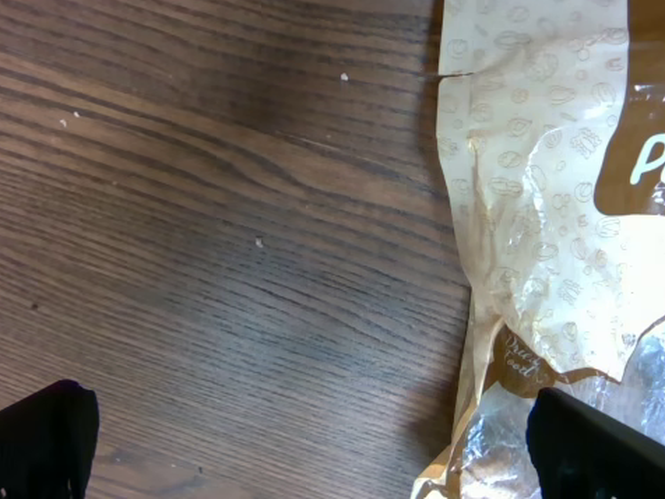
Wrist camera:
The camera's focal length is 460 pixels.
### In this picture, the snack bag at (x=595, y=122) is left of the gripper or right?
Right for the snack bag at (x=595, y=122).

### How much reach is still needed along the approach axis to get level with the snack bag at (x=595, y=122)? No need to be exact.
Approx. 4 centimeters.

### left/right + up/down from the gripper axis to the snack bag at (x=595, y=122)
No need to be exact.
Shift 7 centimeters right and 5 centimeters up.

